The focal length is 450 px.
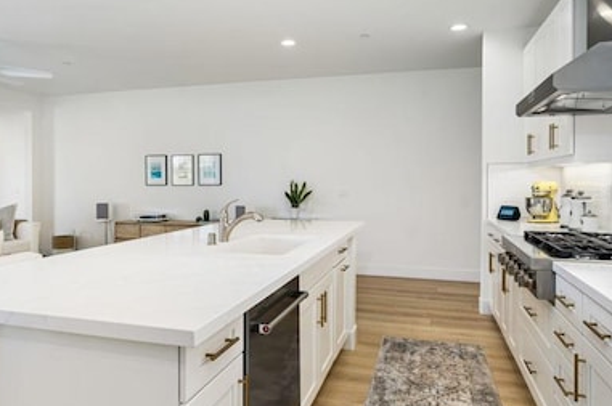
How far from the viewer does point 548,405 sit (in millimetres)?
2192

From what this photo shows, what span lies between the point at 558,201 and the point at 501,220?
0.51 m

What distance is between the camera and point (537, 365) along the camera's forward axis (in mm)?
2398

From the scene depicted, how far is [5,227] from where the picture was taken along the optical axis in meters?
5.78

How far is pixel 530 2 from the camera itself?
3.42 m

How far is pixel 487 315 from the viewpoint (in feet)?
14.1

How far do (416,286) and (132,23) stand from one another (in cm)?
412

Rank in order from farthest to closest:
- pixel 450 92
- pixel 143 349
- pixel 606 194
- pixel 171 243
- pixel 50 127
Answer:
pixel 50 127
pixel 450 92
pixel 606 194
pixel 171 243
pixel 143 349

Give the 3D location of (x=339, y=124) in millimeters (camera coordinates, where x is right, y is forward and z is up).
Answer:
(450, 6082, 1076)

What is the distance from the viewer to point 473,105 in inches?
220

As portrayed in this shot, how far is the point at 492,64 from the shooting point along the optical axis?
13.6 feet

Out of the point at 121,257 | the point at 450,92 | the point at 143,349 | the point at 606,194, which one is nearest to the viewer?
the point at 143,349

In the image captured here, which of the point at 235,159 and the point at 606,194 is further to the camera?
the point at 235,159

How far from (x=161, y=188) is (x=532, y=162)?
17.0ft

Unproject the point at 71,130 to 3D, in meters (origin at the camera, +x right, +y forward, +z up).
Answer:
(-3.85, 7.26, 1.20)

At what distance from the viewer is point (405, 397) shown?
2.71 metres

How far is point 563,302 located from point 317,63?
409 cm

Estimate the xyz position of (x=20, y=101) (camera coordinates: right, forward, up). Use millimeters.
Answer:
(-4449, 6831, 1582)

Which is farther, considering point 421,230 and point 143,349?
point 421,230

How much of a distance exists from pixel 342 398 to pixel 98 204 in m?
5.64

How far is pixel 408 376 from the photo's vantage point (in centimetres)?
297

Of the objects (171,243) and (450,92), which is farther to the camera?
(450,92)

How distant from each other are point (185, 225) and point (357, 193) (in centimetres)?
251
